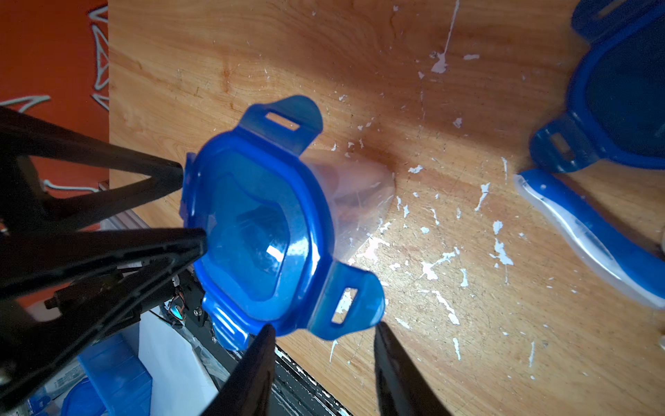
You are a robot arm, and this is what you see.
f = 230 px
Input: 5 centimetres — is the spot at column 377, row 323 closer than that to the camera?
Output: No.
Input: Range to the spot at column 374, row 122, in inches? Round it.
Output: 8 inches.
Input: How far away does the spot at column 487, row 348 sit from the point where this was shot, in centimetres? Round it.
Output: 19 centimetres.
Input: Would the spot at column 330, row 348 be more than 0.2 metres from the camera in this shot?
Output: Yes.
